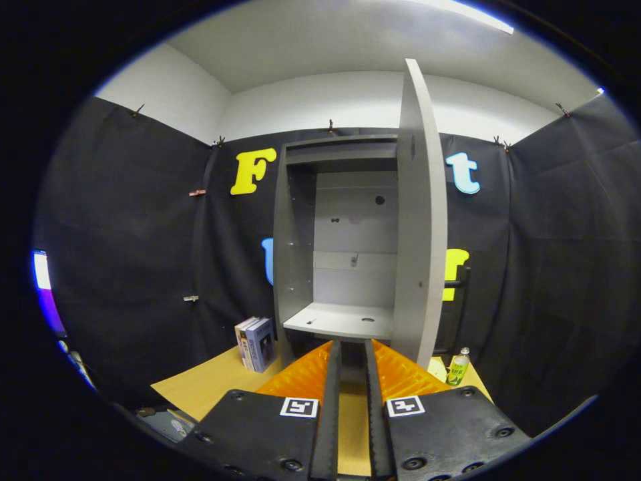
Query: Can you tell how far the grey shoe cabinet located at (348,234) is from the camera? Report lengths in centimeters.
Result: 82.0
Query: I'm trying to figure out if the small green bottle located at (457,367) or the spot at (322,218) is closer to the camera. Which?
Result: small green bottle located at (457,367)
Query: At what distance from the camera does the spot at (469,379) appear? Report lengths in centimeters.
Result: 48.1
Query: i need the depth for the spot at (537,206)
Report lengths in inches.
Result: 24.0
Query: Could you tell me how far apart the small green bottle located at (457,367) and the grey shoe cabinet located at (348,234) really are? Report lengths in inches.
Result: 26.8
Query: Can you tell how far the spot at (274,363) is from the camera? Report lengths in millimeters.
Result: 783
